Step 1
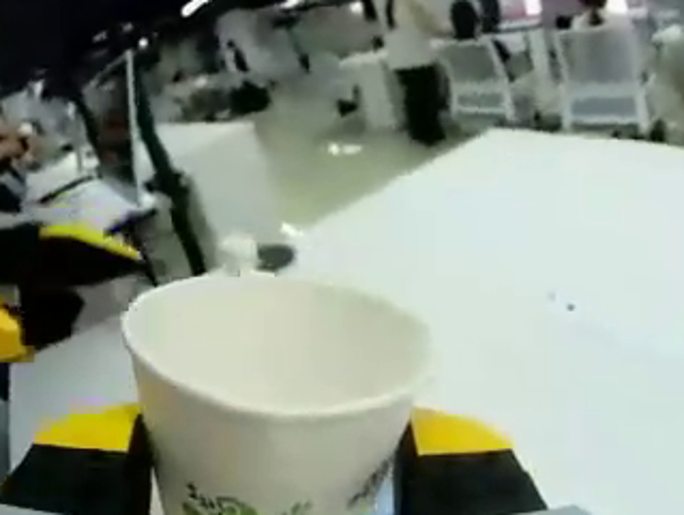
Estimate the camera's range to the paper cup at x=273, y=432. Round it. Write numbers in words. seven centimetres
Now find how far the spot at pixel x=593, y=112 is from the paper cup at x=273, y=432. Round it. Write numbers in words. two hundred sixty-one centimetres
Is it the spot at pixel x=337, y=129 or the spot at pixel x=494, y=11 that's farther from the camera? the spot at pixel x=337, y=129
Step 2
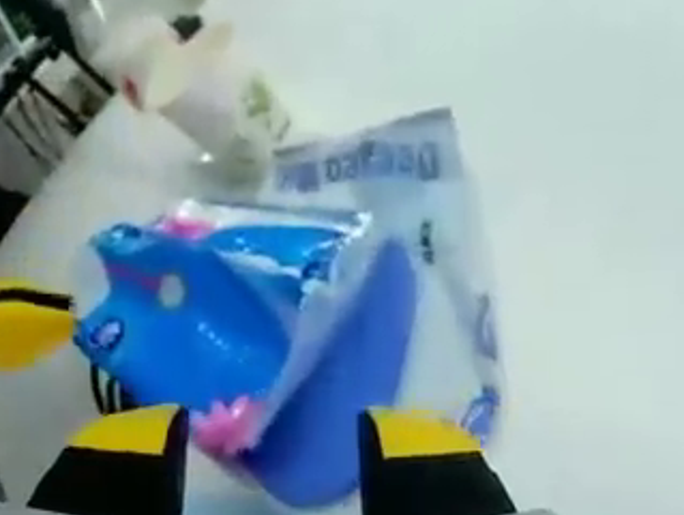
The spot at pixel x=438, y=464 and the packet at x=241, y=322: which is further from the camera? the packet at x=241, y=322
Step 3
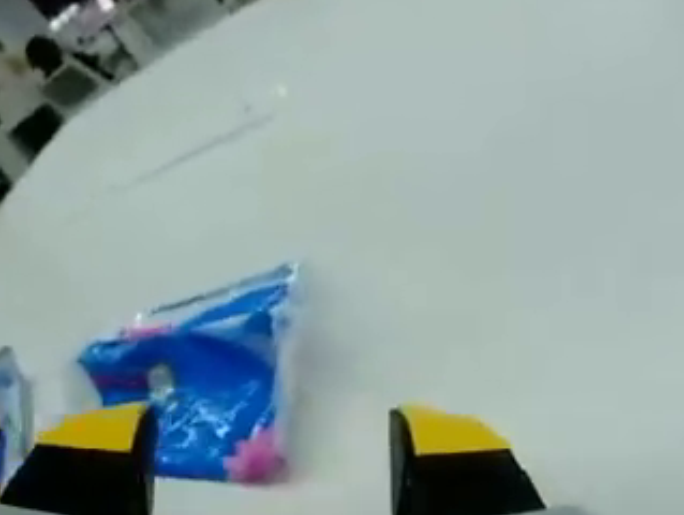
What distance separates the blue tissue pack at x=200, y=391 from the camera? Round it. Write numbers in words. twenty centimetres
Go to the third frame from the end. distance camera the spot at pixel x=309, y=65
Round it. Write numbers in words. four hundred forty-seven centimetres
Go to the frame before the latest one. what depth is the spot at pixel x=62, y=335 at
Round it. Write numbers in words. eighteen centimetres
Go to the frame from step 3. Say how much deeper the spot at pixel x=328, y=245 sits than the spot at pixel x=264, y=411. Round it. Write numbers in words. six centimetres
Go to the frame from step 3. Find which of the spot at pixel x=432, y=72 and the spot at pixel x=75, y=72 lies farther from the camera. the spot at pixel x=75, y=72
